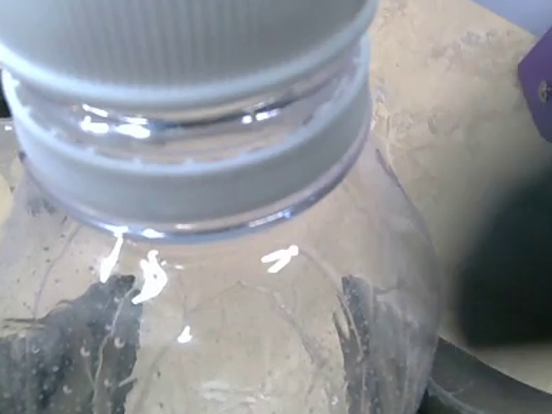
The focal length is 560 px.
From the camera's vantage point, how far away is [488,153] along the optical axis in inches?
21.16

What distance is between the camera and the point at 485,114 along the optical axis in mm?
565

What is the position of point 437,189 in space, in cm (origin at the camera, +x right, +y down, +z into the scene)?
(14.8, -1.7, 51.2)

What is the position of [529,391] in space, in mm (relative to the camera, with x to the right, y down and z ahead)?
(35, 25, 77)

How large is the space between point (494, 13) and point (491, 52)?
7.2cm

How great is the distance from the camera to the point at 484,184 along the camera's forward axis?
0.52 m

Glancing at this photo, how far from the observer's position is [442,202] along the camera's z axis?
504 mm

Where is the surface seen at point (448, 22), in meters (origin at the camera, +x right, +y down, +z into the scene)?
(0.202, -0.216, 0.644)

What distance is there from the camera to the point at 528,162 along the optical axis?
0.53 m

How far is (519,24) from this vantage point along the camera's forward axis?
671 mm

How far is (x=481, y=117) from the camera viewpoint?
0.56 m

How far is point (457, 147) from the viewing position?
0.54 meters

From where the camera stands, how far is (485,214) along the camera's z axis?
49.9 cm
